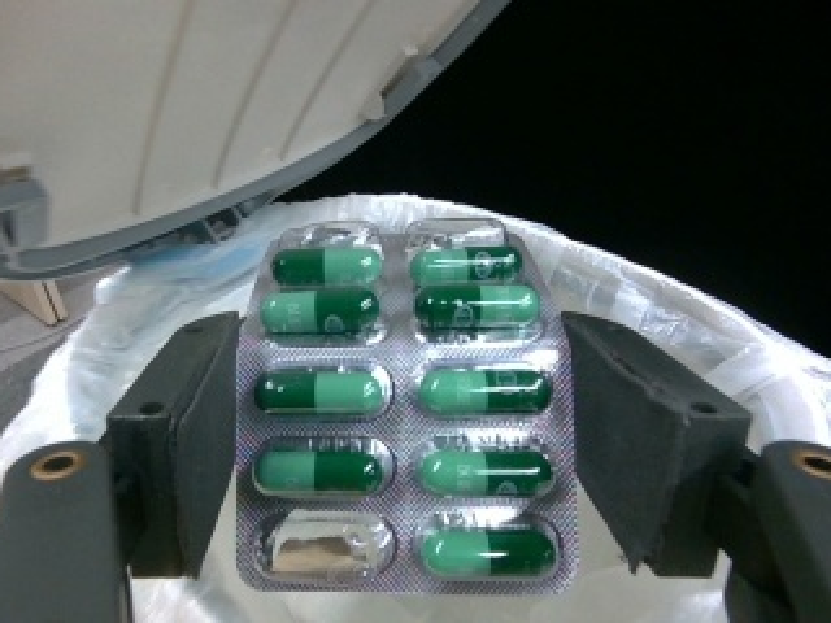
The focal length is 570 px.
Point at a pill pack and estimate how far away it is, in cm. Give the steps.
Position in the image: (403, 450)
Edge pixels: (237, 406), (570, 406)
Span in the image = 570 - 237 = 333 px
Real span ≈ 5.4 cm
Distance = focal length × real span / span in the image = 570 × 5.4 / 333 = 9.2 cm
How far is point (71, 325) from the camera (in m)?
1.619
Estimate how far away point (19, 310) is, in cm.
168.2
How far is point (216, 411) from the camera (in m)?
0.083
